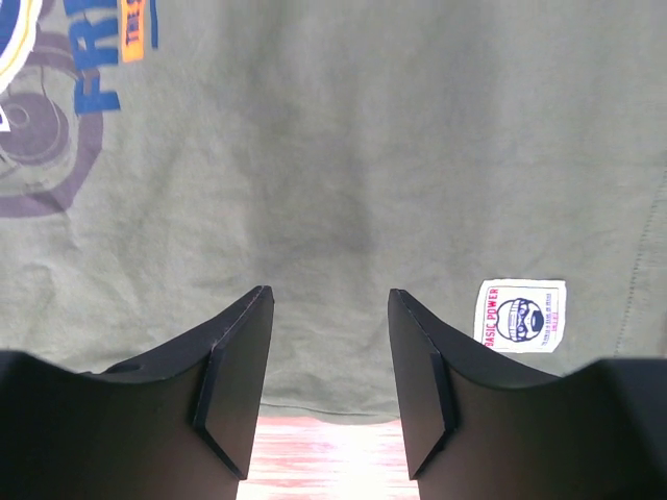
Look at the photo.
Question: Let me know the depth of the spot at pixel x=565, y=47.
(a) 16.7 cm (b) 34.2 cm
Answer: (a)

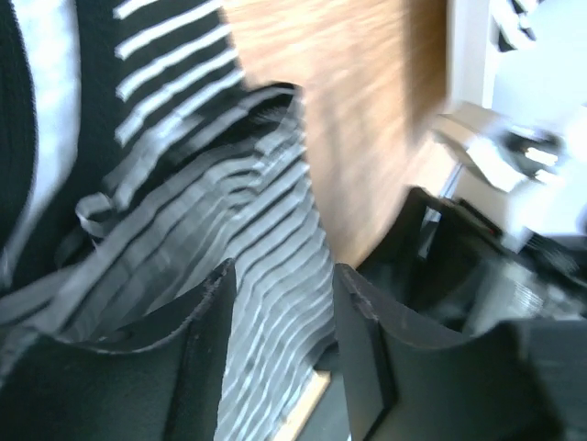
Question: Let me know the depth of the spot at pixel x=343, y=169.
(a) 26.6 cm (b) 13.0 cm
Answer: (a)

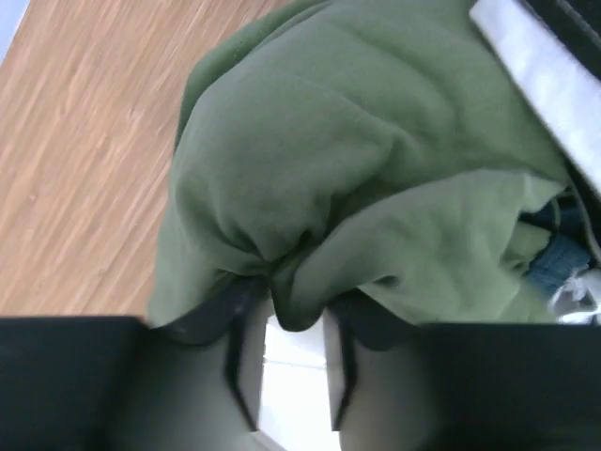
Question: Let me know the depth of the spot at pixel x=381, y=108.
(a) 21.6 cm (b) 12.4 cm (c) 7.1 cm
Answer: (b)

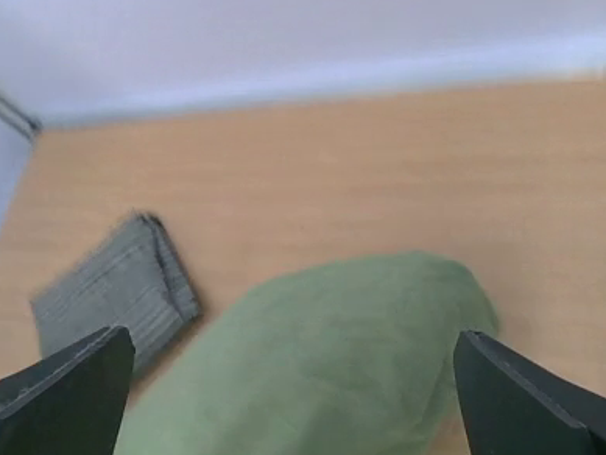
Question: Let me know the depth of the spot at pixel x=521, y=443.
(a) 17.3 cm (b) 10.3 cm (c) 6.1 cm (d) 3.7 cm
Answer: (b)

